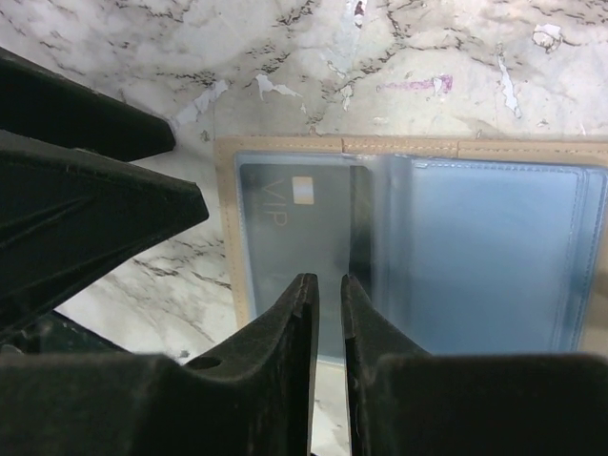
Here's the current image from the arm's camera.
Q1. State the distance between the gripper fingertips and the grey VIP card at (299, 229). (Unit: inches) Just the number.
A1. 1.3

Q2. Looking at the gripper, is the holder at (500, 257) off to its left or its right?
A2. right

